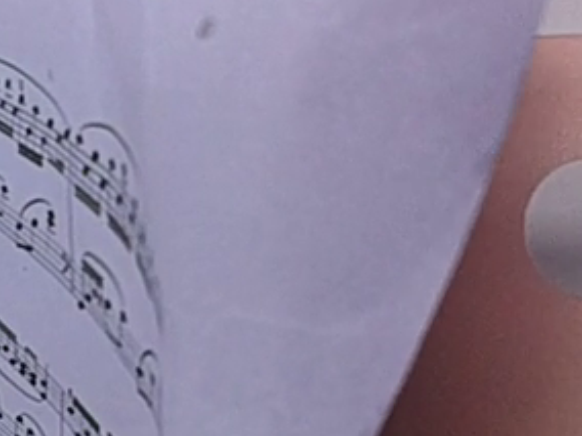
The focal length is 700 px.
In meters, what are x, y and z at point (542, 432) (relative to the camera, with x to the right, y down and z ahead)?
(0.038, 0.031, 0.096)

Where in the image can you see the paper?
(183, 132)

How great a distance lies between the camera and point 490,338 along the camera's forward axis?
0.333ft

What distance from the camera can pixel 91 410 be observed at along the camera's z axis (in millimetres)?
117

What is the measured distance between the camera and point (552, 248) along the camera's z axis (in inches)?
3.86

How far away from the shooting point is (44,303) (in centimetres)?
12.3

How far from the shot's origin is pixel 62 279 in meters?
0.121

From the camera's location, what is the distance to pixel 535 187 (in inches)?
3.94

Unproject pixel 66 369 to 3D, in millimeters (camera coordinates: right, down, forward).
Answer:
(-40, 28, 120)

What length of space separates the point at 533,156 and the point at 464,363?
3.3cm

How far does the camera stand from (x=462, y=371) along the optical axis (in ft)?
0.339

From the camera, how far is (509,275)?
0.101 m
